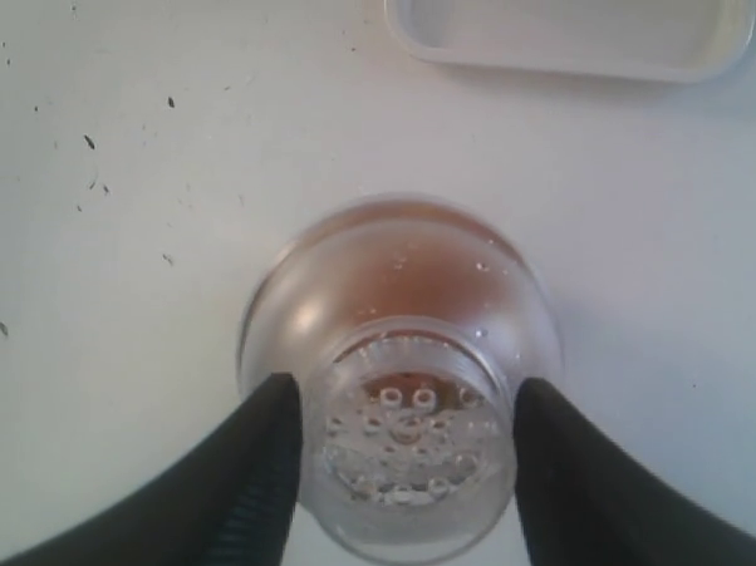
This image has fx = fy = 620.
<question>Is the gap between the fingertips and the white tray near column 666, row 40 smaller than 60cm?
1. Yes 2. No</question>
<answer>1</answer>
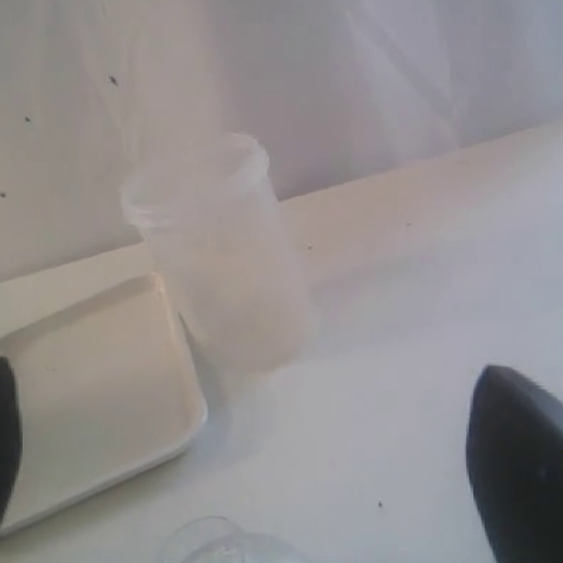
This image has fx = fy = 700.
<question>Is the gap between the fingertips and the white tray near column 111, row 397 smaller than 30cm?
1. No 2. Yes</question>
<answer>1</answer>
